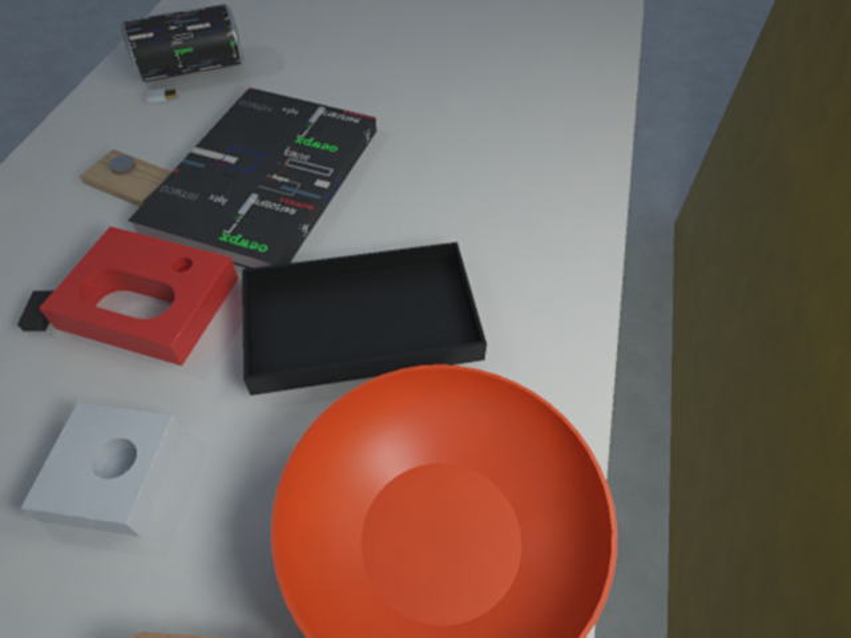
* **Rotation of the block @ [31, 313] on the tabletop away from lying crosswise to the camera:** 90°
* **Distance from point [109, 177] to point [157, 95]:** 0.142 meters
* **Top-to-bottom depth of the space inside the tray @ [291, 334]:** 0.021 meters
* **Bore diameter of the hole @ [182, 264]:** 0.017 meters
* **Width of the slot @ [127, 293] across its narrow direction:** 0.039 meters
